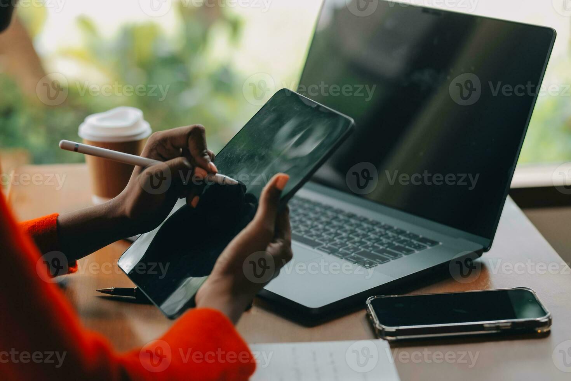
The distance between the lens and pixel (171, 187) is 78 cm.
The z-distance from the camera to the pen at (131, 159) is 78 cm.
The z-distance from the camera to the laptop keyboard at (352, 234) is 87 cm.
